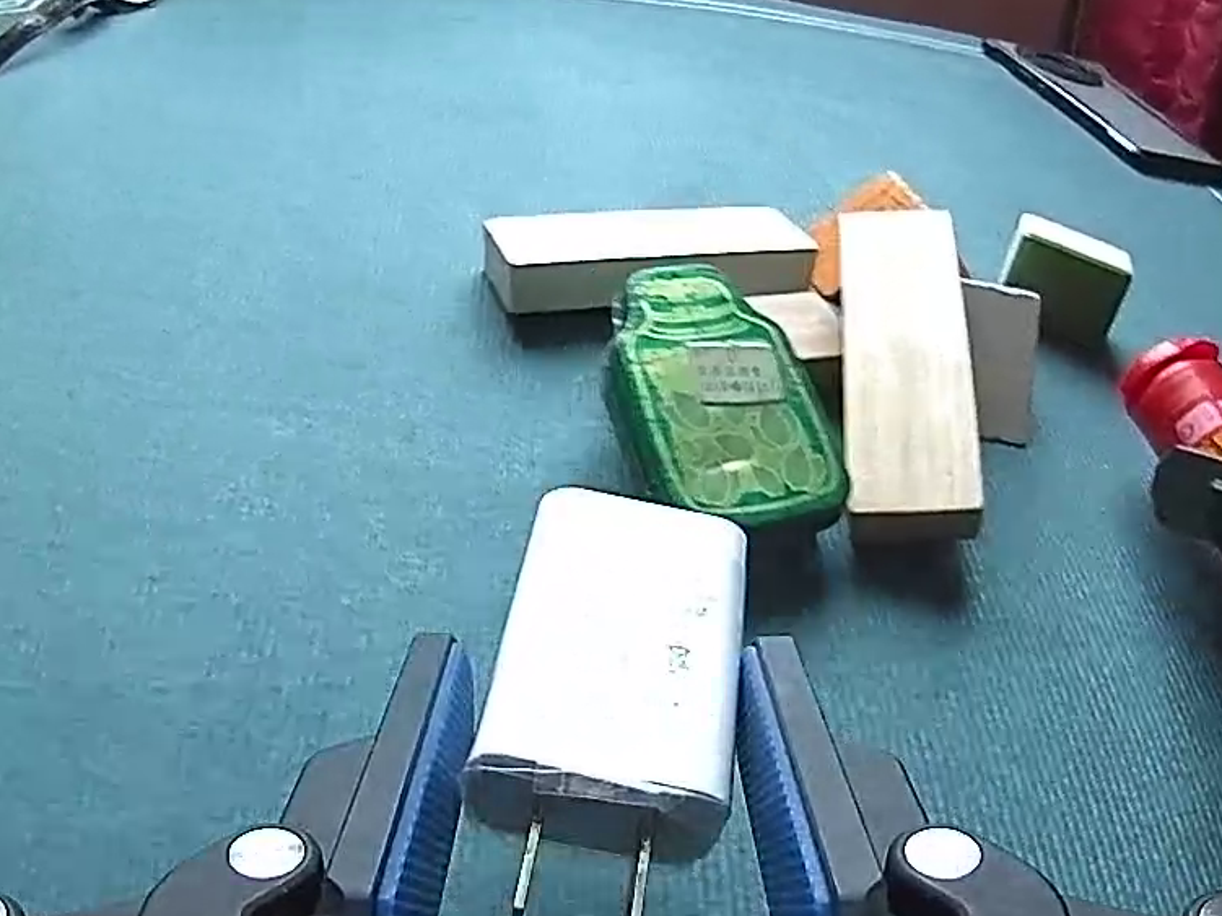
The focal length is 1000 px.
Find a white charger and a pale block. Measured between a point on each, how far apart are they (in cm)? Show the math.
White charger: at (607, 724), depth ≈ 10.3 cm
Pale block: at (915, 453), depth ≈ 21.3 cm
Difference in the image plane ≈ 7.3 cm
Depth difference = 21.3 - 10.3 = 11.0 cm
Total distance = √(difference in the image plane² + depth difference²) = √(7.3² + 11.0²) = 13.2 cm
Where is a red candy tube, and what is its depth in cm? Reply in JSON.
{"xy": [1177, 388], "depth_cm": 22.0}
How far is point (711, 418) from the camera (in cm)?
20.7
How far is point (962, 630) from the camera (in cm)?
20.2
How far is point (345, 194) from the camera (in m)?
0.312
